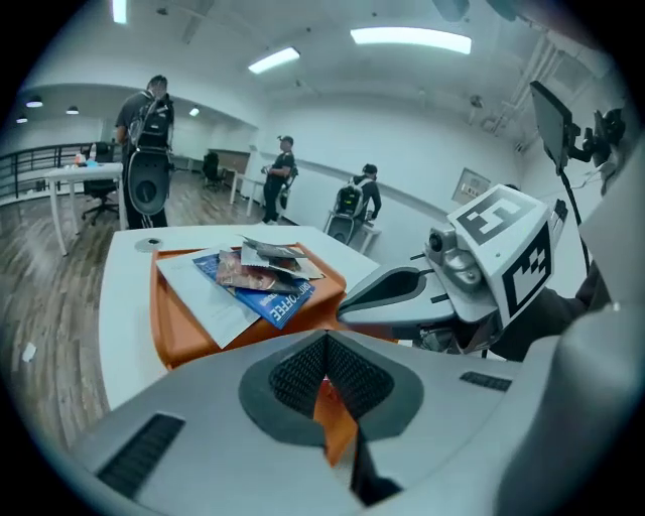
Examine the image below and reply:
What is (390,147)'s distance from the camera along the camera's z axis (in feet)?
6.83

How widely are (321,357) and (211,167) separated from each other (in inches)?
216.99

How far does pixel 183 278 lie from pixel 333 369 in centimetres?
15.3

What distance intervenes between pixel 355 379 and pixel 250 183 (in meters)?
4.81

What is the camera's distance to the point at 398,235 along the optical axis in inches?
92.10

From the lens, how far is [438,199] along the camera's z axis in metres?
1.90

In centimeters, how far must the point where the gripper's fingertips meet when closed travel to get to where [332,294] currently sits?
10.8

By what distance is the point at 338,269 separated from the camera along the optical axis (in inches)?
18.33

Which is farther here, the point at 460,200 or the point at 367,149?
the point at 367,149

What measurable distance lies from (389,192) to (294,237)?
2.29 meters

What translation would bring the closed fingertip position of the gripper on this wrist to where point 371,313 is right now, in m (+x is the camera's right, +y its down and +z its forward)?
(0.033, -0.003, 0.016)

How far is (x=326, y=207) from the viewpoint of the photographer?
291.9 cm

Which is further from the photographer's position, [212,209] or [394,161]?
[212,209]

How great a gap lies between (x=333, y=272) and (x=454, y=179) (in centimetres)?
266.0

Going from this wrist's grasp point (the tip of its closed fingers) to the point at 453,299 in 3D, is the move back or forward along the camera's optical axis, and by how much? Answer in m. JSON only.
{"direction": "back", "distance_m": 0.020}

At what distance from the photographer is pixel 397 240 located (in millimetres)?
2360

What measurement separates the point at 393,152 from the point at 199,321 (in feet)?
9.52

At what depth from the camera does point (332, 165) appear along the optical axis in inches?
104.98

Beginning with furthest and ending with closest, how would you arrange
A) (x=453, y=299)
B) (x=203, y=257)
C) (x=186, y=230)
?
(x=186, y=230), (x=203, y=257), (x=453, y=299)

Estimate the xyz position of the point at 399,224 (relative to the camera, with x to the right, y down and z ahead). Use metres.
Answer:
(1.205, -0.515, 2.299)

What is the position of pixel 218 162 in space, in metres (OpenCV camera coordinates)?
(-3.224, -2.823, 3.627)

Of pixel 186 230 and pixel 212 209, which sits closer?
pixel 186 230

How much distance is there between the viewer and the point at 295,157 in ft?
9.94

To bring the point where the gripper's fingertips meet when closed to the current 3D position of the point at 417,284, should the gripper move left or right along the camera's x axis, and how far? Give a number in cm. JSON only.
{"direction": "right", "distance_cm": 7.5}

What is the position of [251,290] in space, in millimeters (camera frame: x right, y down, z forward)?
(-69, 33, 133)

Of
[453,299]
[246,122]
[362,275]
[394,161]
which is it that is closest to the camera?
[453,299]

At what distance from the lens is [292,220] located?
3391 mm
